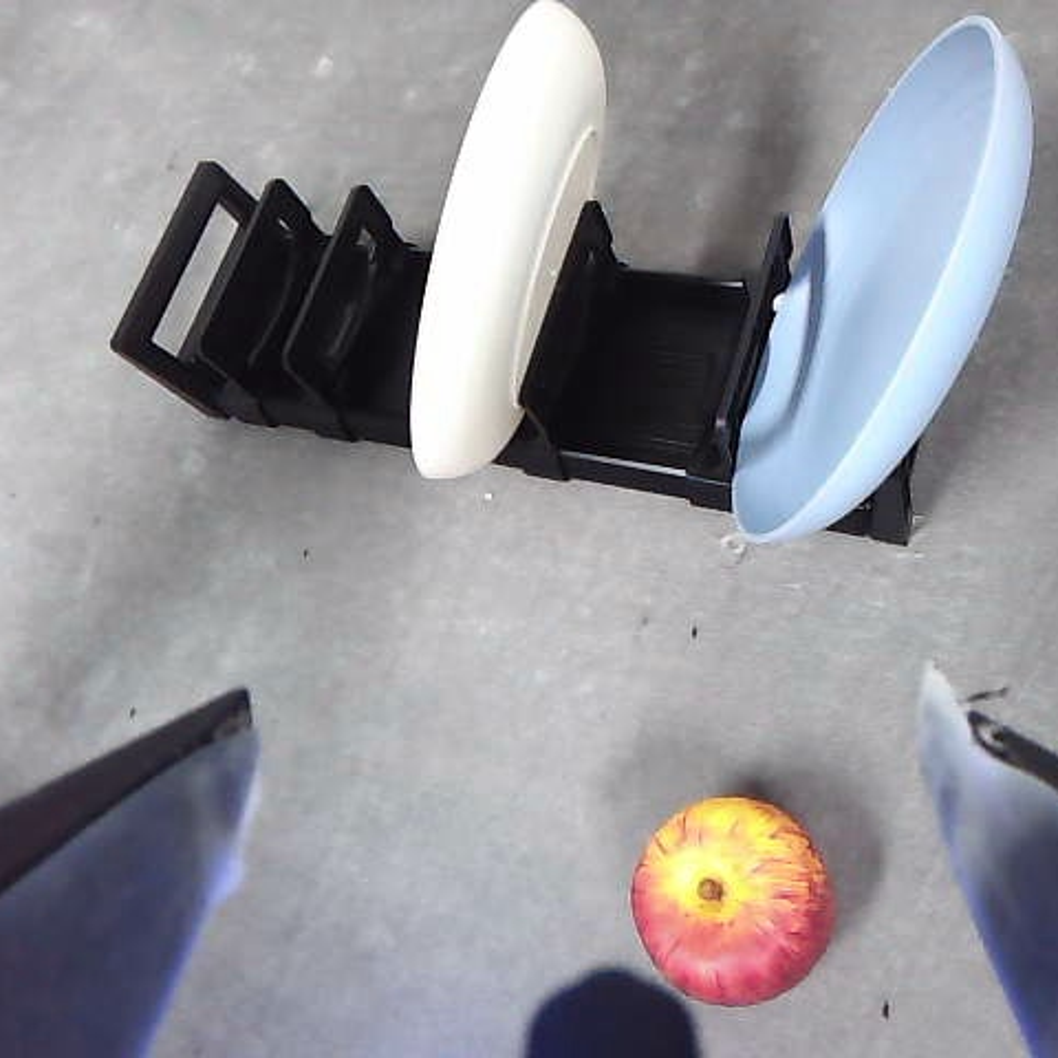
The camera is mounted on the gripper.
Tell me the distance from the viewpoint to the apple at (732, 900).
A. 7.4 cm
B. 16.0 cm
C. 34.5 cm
C
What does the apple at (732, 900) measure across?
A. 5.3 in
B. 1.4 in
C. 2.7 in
C
